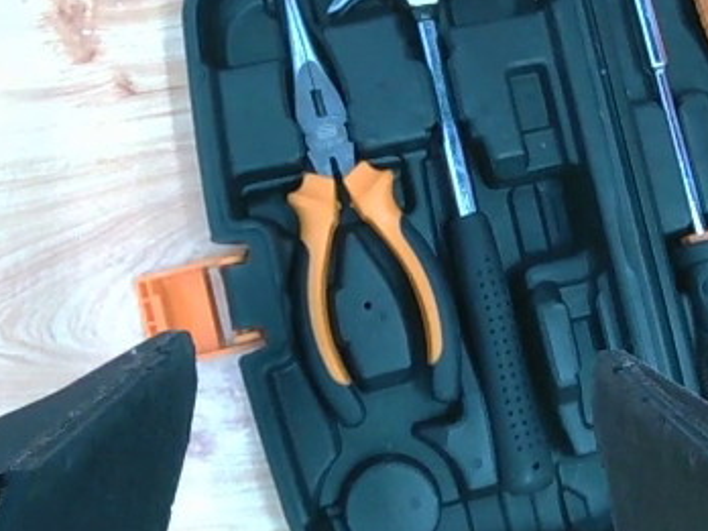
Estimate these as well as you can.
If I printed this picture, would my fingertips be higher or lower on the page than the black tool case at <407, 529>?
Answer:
Higher
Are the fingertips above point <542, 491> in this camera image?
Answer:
Yes
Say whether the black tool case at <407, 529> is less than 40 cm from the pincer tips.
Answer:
Yes
